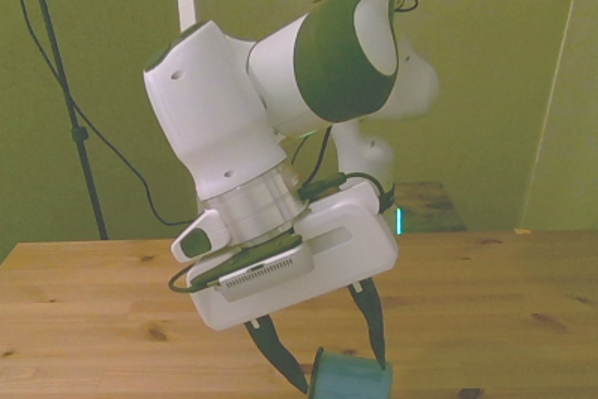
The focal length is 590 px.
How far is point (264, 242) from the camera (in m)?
0.52
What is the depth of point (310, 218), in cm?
51.3
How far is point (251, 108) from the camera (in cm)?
48.4
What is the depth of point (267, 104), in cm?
52.1
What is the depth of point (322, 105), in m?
0.49
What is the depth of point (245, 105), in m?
0.48
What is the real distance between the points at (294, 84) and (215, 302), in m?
0.21
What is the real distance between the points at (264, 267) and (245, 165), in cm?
10.3
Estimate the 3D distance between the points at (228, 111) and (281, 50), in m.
0.08
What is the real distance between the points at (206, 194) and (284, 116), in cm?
10.0
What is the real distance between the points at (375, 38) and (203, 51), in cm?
13.8
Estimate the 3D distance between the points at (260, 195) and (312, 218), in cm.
5.2
